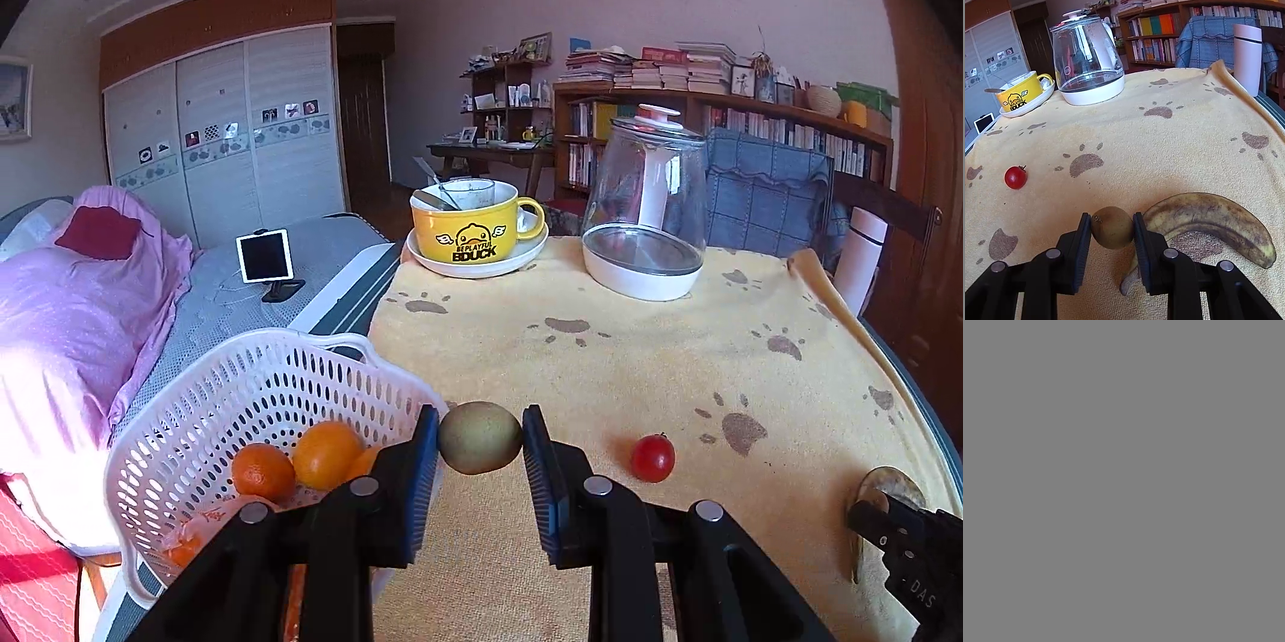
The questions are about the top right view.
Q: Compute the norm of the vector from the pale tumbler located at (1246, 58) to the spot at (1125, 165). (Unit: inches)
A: roughly 13.5in
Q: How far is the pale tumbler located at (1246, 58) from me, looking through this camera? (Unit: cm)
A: roughly 28.4cm
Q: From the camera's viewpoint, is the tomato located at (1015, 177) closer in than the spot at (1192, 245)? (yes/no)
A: no
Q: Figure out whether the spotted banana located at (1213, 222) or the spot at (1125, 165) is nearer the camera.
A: the spotted banana located at (1213, 222)
